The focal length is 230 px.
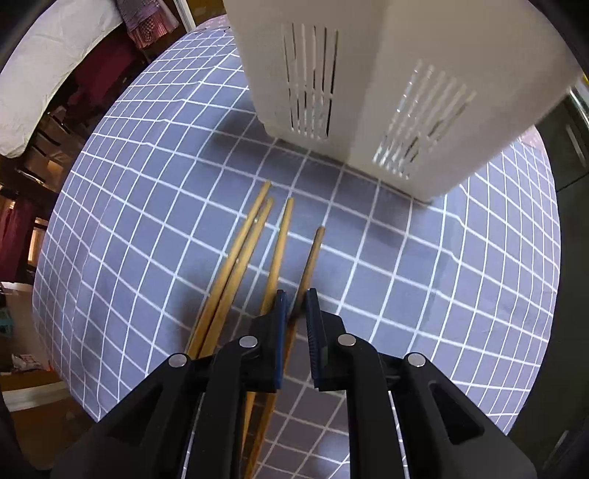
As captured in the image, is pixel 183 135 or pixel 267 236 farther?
pixel 183 135

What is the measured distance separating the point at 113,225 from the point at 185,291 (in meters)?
0.10

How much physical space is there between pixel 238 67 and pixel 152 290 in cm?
22.2

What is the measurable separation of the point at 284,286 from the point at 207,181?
0.09 metres

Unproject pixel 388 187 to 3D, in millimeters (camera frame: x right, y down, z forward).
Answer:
(64, -37, 139)

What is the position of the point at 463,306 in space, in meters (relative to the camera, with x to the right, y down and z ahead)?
(0.119, 0.044, 0.121)

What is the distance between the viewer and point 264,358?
0.243ft

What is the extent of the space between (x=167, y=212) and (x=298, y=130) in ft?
0.35

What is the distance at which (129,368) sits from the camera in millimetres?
123

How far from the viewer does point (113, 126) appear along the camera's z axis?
0.574 feet

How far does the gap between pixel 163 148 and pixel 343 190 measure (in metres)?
0.15

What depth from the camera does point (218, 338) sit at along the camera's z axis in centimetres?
12.5

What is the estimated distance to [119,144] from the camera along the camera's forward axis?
0.17 meters

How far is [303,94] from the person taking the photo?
9.6 cm

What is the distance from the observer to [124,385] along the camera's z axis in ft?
0.39

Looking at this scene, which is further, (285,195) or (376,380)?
(285,195)

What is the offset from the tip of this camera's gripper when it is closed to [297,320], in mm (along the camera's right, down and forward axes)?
(2, 9, -3)

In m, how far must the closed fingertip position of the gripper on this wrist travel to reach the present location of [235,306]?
0.04

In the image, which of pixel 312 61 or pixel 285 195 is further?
pixel 285 195

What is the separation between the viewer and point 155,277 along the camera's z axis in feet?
0.45

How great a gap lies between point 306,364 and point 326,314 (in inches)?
1.85

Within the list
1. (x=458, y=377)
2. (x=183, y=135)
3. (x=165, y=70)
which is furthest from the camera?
(x=165, y=70)

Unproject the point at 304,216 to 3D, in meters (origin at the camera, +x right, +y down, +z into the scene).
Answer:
(0.007, -0.017, 0.139)

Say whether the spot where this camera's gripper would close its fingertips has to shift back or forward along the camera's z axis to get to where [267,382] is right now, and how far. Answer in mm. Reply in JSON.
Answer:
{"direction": "back", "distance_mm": 64}

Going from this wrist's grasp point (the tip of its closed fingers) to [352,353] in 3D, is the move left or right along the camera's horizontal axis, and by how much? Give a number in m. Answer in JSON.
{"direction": "right", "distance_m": 0.020}

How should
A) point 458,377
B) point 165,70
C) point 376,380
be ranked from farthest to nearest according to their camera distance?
point 165,70, point 458,377, point 376,380

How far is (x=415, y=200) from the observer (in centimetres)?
13.6
